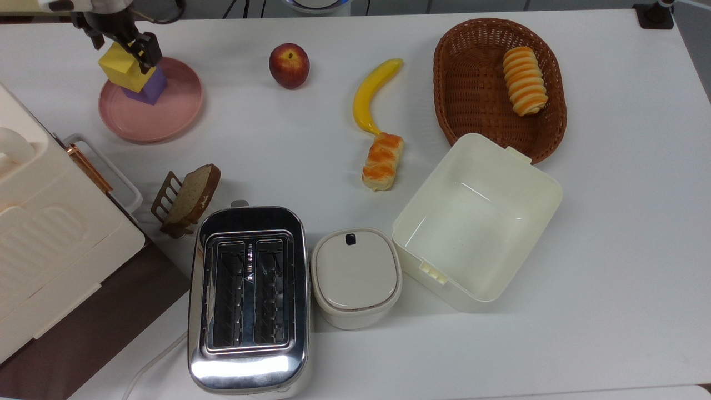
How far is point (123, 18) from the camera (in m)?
0.756
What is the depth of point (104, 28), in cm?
76.0
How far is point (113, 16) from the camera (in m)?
0.742
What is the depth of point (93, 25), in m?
0.758
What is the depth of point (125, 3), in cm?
72.8
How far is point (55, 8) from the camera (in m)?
0.696
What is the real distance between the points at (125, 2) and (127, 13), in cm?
3.3
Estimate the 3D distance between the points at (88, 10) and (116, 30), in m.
0.049
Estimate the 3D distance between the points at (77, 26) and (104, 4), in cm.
16.9
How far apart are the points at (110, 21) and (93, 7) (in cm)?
4.0
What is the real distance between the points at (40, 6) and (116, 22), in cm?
10.1
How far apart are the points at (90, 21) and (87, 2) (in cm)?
6.2
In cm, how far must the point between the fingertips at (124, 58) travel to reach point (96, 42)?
4.8
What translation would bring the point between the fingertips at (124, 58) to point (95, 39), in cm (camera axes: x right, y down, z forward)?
-3.4, -2.4, -3.2
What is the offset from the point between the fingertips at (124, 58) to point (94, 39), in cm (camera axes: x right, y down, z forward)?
-3.5, -2.2, -3.6
